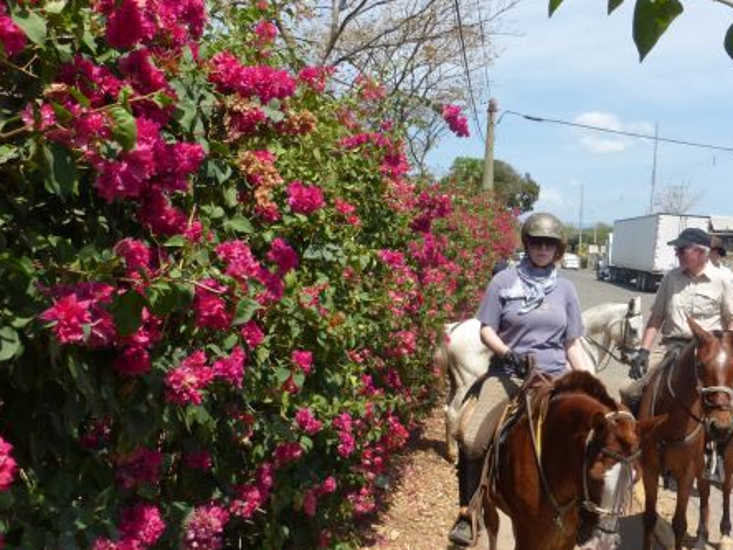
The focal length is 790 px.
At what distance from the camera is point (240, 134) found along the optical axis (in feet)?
8.78

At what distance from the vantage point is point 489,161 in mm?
24405

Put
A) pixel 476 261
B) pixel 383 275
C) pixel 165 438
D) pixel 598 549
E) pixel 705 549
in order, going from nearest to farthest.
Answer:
pixel 165 438 < pixel 598 549 < pixel 383 275 < pixel 705 549 < pixel 476 261

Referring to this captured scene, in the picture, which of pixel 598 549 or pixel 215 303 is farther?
pixel 598 549

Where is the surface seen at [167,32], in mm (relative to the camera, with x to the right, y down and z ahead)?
(-535, -653, 2219)

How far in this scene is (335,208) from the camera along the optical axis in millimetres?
3880

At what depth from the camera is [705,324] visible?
6.87 metres

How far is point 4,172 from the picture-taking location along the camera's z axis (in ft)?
6.09

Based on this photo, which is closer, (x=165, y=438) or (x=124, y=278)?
(x=124, y=278)

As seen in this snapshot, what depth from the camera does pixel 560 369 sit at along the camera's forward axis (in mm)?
5093

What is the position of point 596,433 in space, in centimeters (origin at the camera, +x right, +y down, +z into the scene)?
(108, 74, 362)

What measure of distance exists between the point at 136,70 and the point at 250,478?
1.69m

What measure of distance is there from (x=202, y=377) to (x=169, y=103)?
2.40 feet

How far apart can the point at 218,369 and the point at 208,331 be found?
0.38 feet

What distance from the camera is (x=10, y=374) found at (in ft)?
5.82

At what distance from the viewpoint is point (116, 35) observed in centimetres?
205

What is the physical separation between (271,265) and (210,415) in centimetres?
65

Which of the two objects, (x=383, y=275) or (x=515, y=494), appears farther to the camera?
(x=383, y=275)

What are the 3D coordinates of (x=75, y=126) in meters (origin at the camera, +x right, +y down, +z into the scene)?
(-0.60, -0.31, 1.71)

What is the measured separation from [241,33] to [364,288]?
1.79 meters

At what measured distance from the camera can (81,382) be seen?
5.90 feet

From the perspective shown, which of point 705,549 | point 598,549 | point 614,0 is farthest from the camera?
point 705,549

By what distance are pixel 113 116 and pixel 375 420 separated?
3.34 metres
